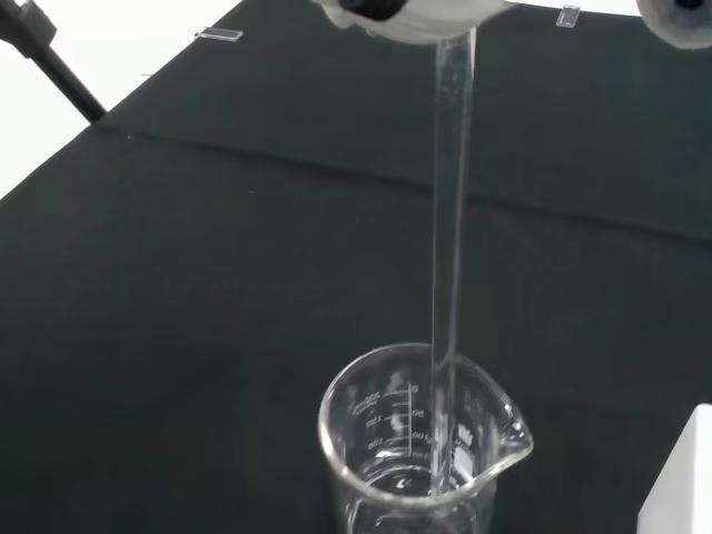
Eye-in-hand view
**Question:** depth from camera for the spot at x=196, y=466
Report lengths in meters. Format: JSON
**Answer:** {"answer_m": 0.340}

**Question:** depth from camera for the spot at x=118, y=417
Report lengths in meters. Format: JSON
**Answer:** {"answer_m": 0.364}

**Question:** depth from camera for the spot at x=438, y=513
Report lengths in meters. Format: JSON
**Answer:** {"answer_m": 0.225}

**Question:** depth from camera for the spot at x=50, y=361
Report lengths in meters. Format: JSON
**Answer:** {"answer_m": 0.395}

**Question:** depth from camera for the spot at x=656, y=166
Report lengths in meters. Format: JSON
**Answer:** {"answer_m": 0.503}

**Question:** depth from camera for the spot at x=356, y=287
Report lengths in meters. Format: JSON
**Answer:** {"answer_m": 0.426}

